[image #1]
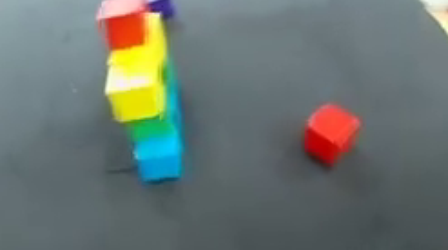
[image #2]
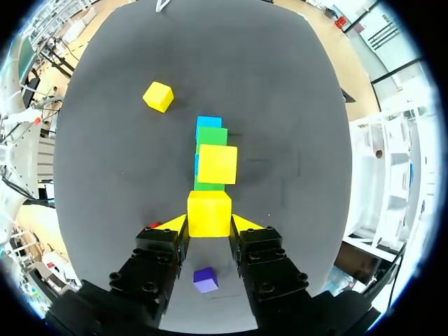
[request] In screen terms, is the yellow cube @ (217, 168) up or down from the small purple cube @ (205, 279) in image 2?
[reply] Up
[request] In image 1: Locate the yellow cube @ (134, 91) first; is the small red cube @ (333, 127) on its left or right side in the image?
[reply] Right
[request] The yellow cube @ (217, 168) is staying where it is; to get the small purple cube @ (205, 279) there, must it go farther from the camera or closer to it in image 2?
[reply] Closer
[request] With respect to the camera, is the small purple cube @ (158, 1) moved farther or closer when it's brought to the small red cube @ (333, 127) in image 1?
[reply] Closer
